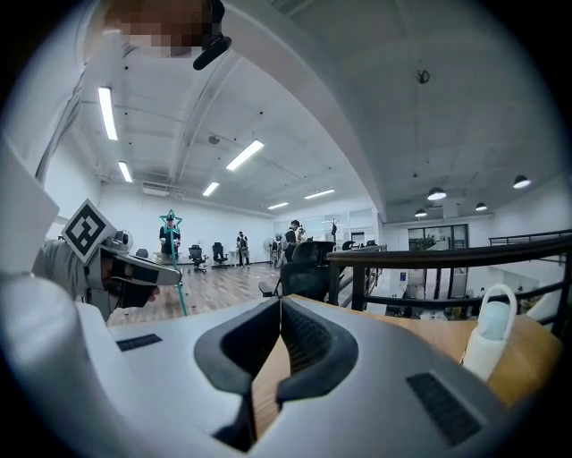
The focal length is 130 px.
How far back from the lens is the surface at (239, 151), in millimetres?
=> 3313 mm.
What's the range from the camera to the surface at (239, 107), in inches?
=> 79.2 in.
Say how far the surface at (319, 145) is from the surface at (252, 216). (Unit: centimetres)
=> 412.6 cm.
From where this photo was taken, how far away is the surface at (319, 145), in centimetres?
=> 321.7 cm.
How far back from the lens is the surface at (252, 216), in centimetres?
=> 613.0 cm.
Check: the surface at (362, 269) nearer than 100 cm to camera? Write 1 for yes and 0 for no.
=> 1
